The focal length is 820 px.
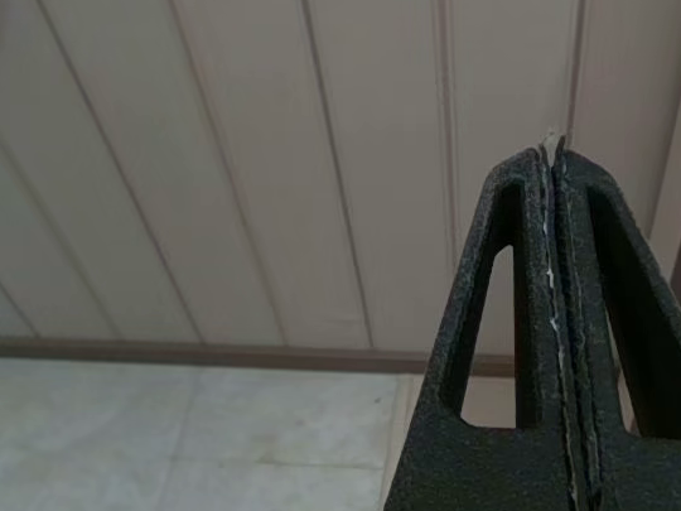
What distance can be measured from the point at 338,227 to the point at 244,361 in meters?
0.349

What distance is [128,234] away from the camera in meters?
1.057

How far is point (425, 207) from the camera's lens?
923 mm

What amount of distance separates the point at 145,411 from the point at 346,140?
1.888 ft

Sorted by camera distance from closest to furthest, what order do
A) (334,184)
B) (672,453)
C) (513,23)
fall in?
(672,453)
(513,23)
(334,184)

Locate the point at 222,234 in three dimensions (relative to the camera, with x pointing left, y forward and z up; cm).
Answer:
(13.7, 102.6, 2.8)

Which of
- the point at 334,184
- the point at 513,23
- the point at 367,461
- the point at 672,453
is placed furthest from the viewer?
the point at 367,461

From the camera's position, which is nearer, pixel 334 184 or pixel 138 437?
pixel 334 184

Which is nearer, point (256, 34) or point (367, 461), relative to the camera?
point (256, 34)

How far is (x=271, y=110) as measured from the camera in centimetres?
84.9

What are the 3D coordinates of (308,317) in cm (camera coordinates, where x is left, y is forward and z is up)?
(3.9, 114.4, -8.1)

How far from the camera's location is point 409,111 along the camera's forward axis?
81.3 cm

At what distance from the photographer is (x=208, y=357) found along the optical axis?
125.2 cm

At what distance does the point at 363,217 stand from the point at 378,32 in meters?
0.264

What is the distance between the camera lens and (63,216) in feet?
3.448

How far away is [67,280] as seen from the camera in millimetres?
1164

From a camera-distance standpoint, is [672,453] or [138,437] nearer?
[672,453]

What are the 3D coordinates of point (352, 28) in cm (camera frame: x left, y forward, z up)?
(-1.2, 74.8, 20.9)

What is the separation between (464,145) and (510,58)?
124 mm

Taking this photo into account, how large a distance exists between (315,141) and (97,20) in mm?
235

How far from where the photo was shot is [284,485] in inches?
44.14

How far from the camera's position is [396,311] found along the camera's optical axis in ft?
3.590

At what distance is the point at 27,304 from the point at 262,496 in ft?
1.414
